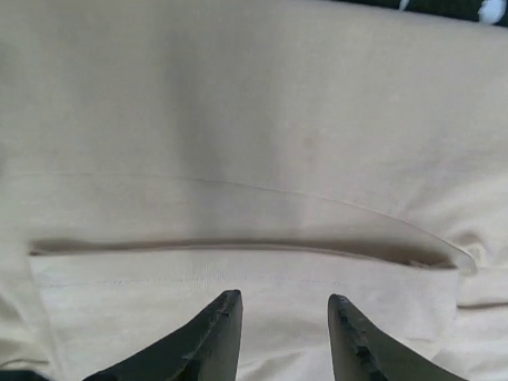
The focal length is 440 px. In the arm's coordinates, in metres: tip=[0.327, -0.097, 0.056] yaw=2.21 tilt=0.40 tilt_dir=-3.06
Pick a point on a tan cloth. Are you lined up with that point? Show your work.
Tan cloth: at (185, 139)
Going straight down, the gripper lands at: (262, 241)
Error right in the image: about -0.028 m
Error up in the image: about 0.046 m
Image right, in the arm's axes = (cos(yaw), sin(yaw)) = (cos(2.21), sin(2.21)) = (-0.597, 0.803)
Image up, in the arm's axes = (-sin(yaw), cos(yaw)) = (-0.803, -0.597)
Move = error right * image right + error up * image up = -0.028 * (-0.597, 0.803) + 0.046 * (-0.803, -0.597) = (-0.020, -0.050) m
Target = tip + move = (0.327, -0.097) + (-0.020, -0.050) = (0.307, -0.147) m
Length of the move = sqrt((-0.020)^2 + (-0.050)^2) = 0.054 m
Lined up (within 0.02 m)? 0.054 >= 0.02, so no
